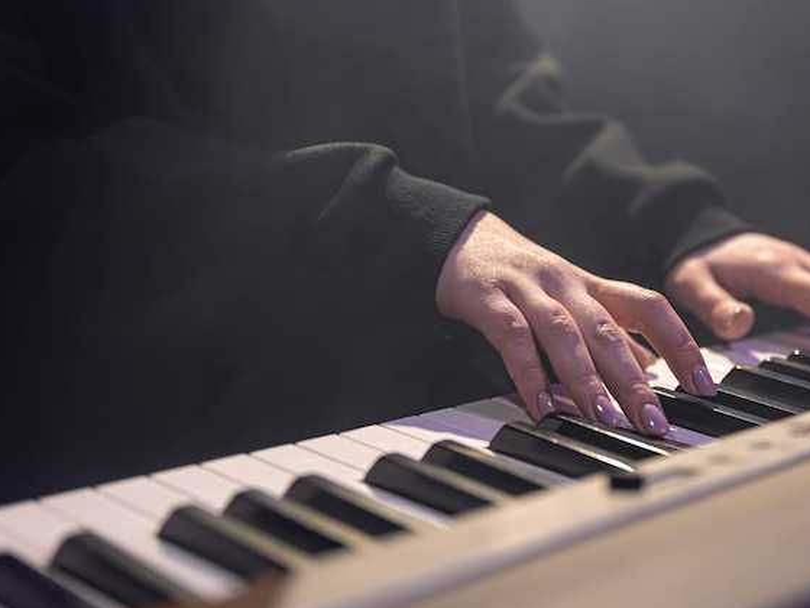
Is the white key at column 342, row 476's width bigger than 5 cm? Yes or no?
no
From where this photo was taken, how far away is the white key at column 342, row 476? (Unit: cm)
88.3 cm
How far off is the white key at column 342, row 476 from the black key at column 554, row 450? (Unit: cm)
11.8 cm
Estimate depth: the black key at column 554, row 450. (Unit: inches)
36.4 in
